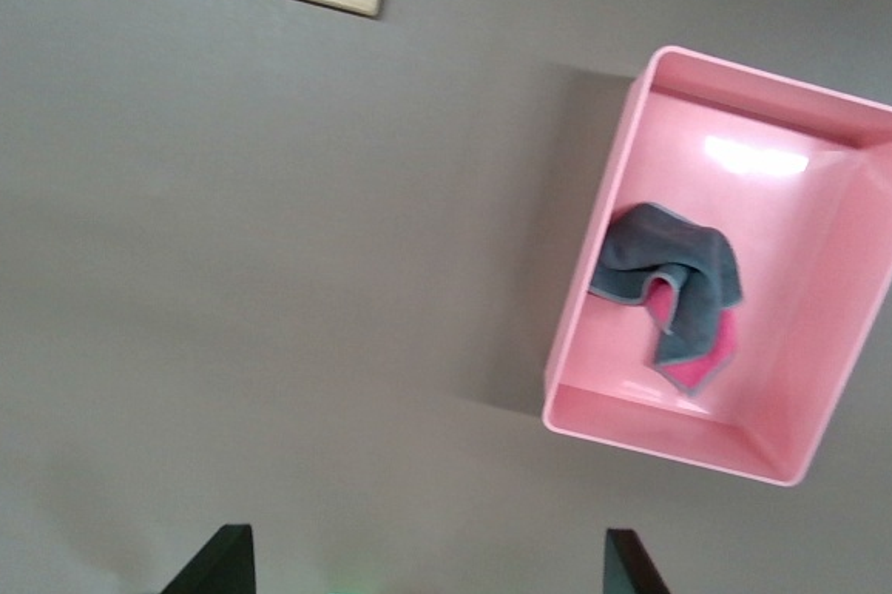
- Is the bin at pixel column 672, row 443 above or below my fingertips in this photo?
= above
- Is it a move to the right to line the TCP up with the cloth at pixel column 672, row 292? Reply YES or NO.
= YES
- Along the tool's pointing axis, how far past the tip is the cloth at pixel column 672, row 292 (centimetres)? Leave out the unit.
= 36.0
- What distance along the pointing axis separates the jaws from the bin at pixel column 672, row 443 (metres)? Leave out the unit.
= 0.373
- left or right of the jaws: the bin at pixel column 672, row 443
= right
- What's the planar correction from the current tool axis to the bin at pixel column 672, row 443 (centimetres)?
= right by 19.5, then down by 9.3
